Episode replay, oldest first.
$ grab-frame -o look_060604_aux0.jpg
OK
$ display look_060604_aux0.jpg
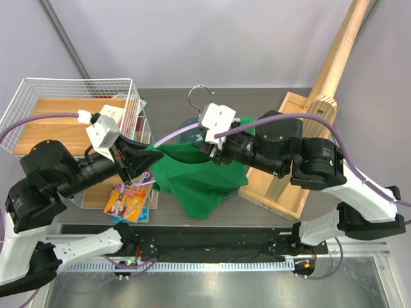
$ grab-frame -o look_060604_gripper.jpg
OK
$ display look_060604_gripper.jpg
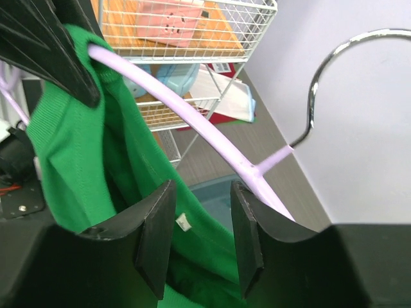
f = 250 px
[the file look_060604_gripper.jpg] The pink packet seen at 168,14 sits 252 millimeters from the camera.
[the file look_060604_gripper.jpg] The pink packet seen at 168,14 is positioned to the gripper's left.
